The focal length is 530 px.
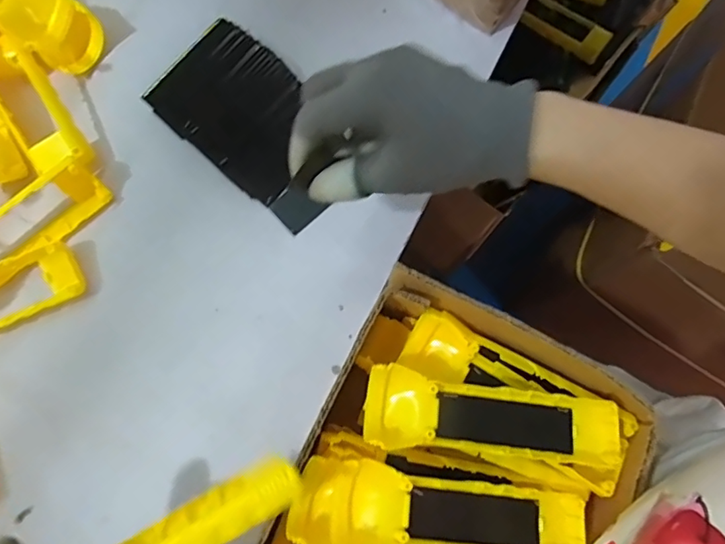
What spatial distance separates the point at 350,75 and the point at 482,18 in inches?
7.69

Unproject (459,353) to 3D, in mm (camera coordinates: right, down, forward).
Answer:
(70, 59, 381)

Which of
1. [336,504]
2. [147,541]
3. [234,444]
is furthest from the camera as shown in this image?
[234,444]

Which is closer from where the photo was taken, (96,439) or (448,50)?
(96,439)

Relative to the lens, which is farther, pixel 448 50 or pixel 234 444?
pixel 448 50

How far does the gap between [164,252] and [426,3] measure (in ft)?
0.959

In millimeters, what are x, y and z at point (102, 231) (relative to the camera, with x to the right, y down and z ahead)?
(-196, -31, 399)

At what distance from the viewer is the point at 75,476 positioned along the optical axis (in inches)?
14.60

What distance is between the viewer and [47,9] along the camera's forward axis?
39.0cm

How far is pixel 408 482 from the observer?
324mm

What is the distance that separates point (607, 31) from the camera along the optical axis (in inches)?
24.82

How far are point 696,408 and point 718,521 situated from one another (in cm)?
26.1

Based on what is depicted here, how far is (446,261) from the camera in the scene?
755mm

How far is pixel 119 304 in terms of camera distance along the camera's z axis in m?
0.392

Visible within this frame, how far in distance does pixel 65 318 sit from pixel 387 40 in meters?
0.333

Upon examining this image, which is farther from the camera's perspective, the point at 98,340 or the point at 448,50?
the point at 448,50

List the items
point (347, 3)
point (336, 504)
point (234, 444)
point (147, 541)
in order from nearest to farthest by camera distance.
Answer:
point (147, 541), point (336, 504), point (234, 444), point (347, 3)

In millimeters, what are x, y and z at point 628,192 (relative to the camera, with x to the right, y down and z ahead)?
(144, -43, 287)

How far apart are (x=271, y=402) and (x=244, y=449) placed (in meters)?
0.036

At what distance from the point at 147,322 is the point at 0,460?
13.5cm

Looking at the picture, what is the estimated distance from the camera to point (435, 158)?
0.286 metres

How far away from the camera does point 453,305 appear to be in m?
0.375

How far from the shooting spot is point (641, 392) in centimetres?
47.0
